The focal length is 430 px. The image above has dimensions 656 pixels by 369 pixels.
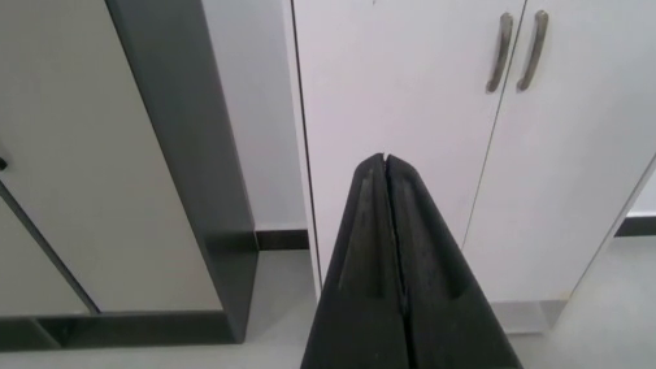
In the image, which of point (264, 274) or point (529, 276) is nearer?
point (529, 276)

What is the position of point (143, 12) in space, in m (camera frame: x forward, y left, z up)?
(0.496, 0.210, 0.197)

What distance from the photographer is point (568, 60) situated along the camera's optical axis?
471mm

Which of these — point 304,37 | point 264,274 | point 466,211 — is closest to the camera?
point 304,37

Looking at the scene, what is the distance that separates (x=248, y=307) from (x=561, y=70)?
76.3cm

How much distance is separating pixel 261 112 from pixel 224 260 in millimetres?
291

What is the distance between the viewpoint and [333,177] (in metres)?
0.586

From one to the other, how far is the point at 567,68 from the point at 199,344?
2.748ft

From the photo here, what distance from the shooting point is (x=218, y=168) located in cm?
77.4

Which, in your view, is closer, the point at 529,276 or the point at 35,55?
the point at 35,55

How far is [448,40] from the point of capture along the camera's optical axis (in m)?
0.457

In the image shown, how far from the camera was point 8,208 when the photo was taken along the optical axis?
2.054 ft

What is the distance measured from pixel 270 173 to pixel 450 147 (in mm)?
479

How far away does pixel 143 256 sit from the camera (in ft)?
2.303

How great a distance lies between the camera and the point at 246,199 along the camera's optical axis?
969 mm

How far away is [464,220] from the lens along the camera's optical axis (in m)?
0.646

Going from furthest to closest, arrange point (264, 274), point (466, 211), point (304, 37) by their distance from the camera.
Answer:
point (264, 274)
point (466, 211)
point (304, 37)

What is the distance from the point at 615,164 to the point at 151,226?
68.3 centimetres

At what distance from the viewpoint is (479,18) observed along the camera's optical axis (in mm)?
441

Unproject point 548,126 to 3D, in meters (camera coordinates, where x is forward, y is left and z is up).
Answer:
(0.531, -0.285, 0.074)

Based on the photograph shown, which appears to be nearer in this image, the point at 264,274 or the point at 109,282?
the point at 109,282

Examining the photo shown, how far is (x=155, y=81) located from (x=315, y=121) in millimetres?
199

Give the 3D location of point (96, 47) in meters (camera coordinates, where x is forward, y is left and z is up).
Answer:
(0.468, 0.247, 0.147)
